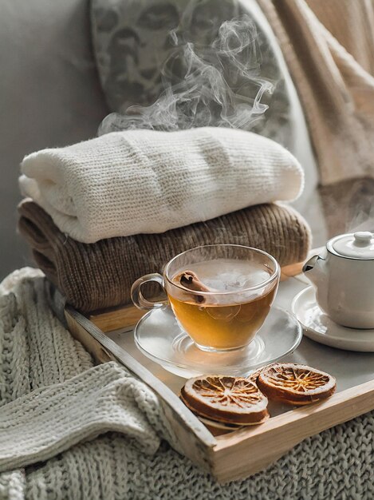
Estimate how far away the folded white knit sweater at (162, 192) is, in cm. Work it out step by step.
Edges: (24, 196), (296, 158)
Physical span ≈ 34.7 cm
Span in the image = √((296 − 24)² + (196 − 158)²) = 275 px
Focal length ≈ 660 px
Depth = focal length × physical span / span in the image = 660 × 34.7 / 275 = 83.3 cm
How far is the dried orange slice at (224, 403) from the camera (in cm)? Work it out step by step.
Edges: (181, 396), (268, 403)
Physical span ≈ 8.1 cm
Span in the image = √((268 − 181)² + (403 − 396)²) = 87 px
Depth = focal length × physical span / span in the image = 660 × 8.1 / 87 = 61.4 cm
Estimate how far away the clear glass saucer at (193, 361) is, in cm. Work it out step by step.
Edges: (133, 338), (301, 340)
Physical span ≈ 18.5 cm
Span in the image = √((301 − 133)² + (340 − 338)²) = 168 px
Depth = focal length × physical span / span in the image = 660 × 18.5 / 168 = 72.7 cm
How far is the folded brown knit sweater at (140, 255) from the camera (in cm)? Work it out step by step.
Edges: (20, 233), (311, 238)
Physical span ≈ 37.6 cm
Span in the image = √((311 − 20)² + (238 − 233)²) = 291 px
Depth = focal length × physical span / span in the image = 660 × 37.6 / 291 = 85.3 cm
